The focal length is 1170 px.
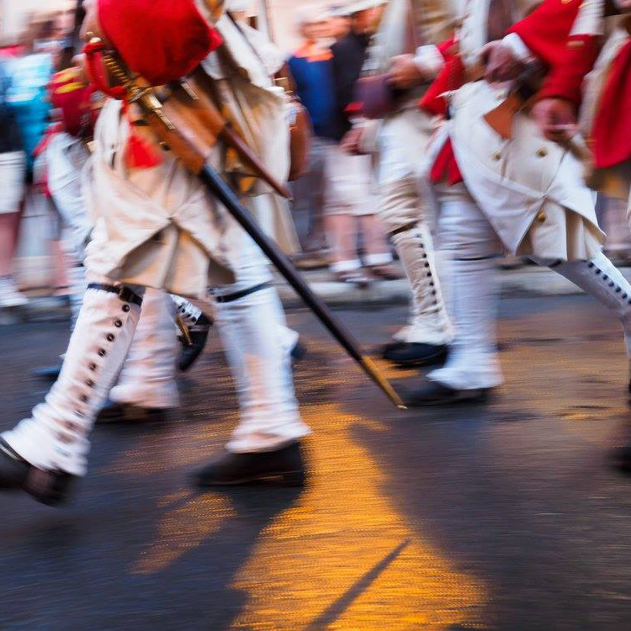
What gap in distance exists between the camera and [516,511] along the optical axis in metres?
2.91

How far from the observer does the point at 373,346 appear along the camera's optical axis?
18.0 ft

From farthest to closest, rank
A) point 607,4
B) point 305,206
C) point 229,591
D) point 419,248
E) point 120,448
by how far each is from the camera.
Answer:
point 305,206 > point 419,248 > point 120,448 > point 607,4 > point 229,591

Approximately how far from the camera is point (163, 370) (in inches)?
162

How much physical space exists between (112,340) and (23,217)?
4825mm

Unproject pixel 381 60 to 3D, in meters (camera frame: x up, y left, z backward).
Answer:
(1.05, -0.27, -4.80)

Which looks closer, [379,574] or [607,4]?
[379,574]

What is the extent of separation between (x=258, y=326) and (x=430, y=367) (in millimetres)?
1901

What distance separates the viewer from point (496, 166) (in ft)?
12.5

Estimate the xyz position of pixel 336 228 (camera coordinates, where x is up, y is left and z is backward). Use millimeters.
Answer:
(555, -131, -7426)

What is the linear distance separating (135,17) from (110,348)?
0.83 meters

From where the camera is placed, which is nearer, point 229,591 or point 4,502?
point 229,591

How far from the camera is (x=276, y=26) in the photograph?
11289 mm

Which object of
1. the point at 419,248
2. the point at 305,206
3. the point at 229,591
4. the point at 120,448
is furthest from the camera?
the point at 305,206

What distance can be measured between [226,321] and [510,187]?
1.16m

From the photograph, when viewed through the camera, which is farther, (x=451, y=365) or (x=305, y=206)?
(x=305, y=206)

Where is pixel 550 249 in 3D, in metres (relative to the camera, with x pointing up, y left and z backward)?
(0.21, -0.76, -3.77)

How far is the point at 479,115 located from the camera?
382 centimetres

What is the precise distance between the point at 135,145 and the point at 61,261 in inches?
186

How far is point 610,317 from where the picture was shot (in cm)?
581

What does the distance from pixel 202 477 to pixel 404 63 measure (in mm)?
2125

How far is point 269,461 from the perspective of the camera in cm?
316

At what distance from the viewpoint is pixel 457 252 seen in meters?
3.99
